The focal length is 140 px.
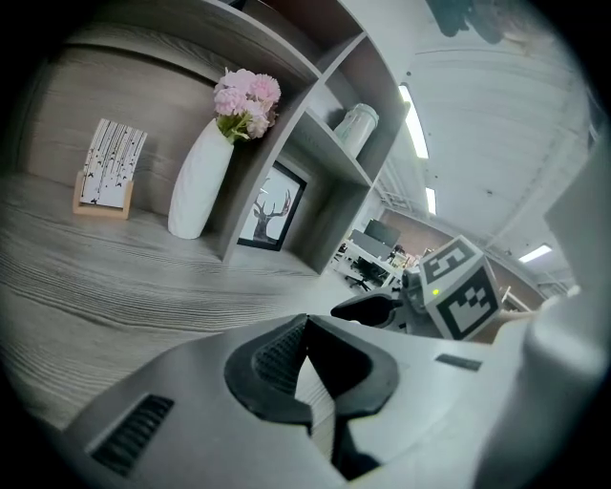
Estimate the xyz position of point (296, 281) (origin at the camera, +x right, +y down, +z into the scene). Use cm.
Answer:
(-1.5, 7.6, 29.0)

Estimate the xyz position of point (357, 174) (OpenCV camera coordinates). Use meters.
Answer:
(0.124, -0.162, 0.303)

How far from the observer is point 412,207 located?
3.81 m

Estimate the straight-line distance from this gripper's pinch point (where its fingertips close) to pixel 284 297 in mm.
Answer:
119

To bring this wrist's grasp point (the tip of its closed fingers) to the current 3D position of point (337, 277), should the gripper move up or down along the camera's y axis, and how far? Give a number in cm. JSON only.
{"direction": "down", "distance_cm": 62.4}

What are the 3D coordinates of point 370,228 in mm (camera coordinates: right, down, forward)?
(1206, -280, 2441)

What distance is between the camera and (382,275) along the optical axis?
102.15 inches

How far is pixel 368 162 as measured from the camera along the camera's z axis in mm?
346

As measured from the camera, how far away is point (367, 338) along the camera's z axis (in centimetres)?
6.5

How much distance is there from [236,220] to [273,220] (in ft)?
0.48

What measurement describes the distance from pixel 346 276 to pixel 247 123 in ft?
10.89

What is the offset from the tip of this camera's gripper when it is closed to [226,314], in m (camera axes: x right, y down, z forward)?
(-0.090, 0.021, 0.024)

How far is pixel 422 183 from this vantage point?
2.49m

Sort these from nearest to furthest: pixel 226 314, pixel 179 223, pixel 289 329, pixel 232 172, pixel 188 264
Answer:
pixel 289 329, pixel 226 314, pixel 188 264, pixel 179 223, pixel 232 172

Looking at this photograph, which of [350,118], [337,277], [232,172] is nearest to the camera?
[232,172]

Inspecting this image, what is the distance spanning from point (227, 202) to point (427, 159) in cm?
335.8

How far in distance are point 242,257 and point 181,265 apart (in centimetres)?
11.5

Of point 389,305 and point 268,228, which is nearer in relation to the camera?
point 389,305

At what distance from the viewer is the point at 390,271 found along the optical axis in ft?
6.26

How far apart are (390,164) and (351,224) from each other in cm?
353.4

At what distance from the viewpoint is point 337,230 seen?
0.38 meters

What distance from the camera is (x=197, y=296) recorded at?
13.1 centimetres

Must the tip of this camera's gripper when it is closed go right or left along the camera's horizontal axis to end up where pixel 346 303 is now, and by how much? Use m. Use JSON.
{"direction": "right", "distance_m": 0.058}

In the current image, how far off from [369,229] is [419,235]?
8.858 feet

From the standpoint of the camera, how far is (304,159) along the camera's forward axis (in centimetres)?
33.9

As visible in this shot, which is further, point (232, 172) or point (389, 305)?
point (232, 172)
